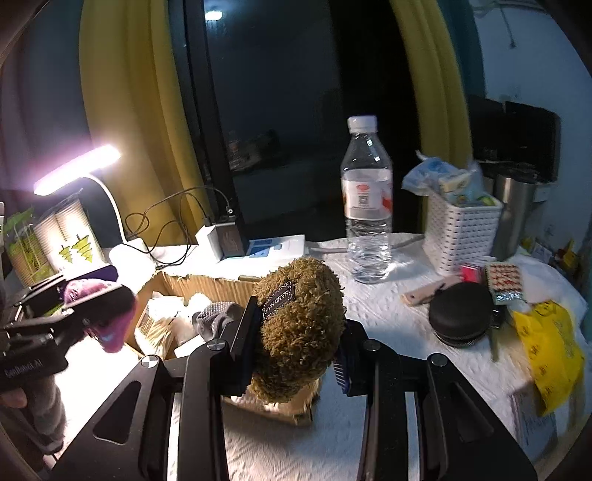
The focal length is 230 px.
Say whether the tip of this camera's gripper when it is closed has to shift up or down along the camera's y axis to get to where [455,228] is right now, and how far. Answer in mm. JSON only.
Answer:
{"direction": "up", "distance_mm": 54}

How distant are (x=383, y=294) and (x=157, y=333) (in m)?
0.299

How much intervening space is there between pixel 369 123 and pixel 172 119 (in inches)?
18.03

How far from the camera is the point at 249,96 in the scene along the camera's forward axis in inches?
24.64

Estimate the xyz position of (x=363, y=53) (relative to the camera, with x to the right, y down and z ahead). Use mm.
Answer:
(261, -693, 596)

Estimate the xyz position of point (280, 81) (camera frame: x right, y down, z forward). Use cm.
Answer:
(-4.2, -53.4, 62.1)

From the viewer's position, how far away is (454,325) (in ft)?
0.601

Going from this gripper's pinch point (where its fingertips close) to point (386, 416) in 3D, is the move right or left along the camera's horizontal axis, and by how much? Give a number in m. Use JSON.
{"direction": "right", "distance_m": 0.025}

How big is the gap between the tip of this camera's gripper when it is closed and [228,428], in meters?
0.165

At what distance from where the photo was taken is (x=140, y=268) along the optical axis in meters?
0.395

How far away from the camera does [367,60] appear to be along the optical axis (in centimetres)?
61.0

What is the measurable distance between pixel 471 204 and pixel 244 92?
2.300ft

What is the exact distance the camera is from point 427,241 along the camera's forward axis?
13.35 inches

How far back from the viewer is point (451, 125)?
0.607 metres

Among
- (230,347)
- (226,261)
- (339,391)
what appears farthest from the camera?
(226,261)

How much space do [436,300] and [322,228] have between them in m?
0.705

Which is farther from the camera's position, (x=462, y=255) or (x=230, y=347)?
(x=462, y=255)

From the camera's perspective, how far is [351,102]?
27.25 inches

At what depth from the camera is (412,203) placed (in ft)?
2.765

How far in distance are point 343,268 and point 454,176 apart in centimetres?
22.1

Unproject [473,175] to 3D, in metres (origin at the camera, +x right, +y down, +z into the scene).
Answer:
(0.248, -0.091, 0.230)

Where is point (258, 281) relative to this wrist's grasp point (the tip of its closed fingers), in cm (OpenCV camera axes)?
(-4.0, 0.7, 11.9)

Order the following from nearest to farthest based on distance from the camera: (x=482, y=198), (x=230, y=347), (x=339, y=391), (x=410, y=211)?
(x=230, y=347)
(x=339, y=391)
(x=482, y=198)
(x=410, y=211)

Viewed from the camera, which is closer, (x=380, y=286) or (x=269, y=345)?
(x=269, y=345)

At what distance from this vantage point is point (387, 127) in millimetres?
735

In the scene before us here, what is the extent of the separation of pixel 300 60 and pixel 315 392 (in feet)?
2.816

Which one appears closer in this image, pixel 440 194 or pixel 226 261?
pixel 440 194
